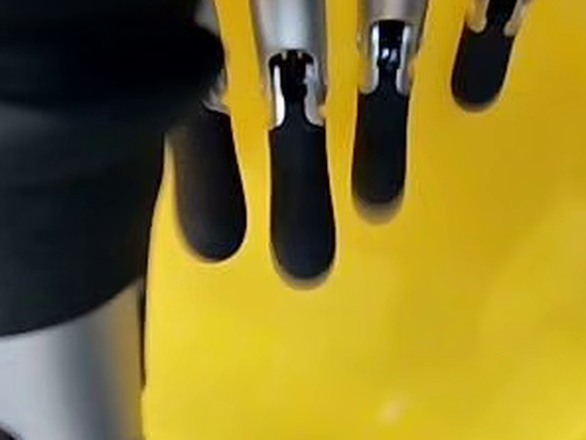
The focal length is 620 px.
far object the spot at (x=52, y=162) vs the spot at (x=125, y=387) = The spot at (x=125, y=387)
far object the spot at (x=186, y=12) vs the spot at (x=170, y=178) = The spot at (x=170, y=178)
far object the spot at (x=381, y=30) vs the spot at (x=52, y=298) = The spot at (x=381, y=30)
measured depth of the spot at (x=18, y=141) = 5.0 cm
Euclidean distance the spot at (x=170, y=178) to the spot at (x=186, y=12) = 9.0 cm
